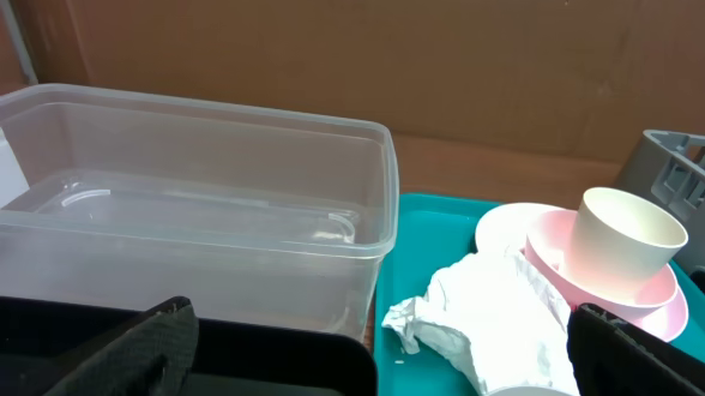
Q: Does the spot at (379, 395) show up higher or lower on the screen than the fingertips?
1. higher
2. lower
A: 2. lower
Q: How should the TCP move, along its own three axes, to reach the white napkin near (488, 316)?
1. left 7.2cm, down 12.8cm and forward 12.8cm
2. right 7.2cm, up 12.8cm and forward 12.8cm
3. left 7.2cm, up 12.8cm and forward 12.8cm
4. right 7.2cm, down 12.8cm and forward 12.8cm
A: 4. right 7.2cm, down 12.8cm and forward 12.8cm
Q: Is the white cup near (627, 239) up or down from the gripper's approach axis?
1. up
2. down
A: 2. down
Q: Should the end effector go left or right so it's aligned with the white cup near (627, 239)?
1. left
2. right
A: 2. right
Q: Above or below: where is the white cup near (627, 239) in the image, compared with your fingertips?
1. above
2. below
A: 1. above
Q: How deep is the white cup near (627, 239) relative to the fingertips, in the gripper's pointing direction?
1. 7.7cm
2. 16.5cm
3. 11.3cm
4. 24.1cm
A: 2. 16.5cm
